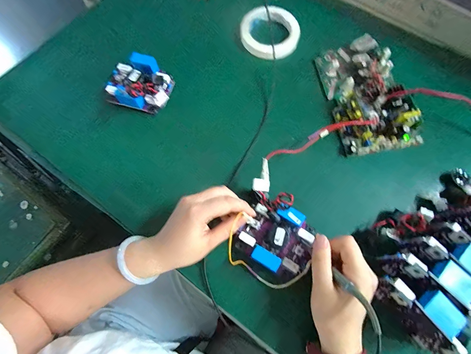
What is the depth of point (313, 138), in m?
0.346
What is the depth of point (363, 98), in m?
0.394
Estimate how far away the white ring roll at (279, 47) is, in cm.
45.6
